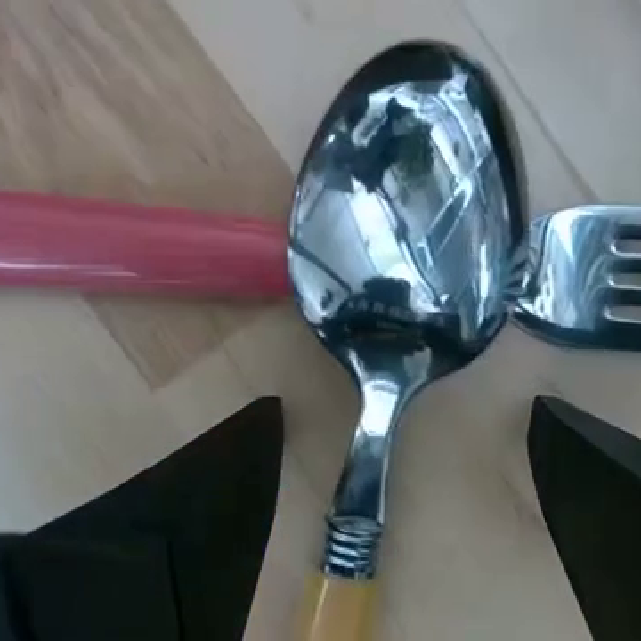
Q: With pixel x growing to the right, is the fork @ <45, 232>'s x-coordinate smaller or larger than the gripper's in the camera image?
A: smaller
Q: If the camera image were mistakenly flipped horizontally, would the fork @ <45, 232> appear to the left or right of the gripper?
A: right
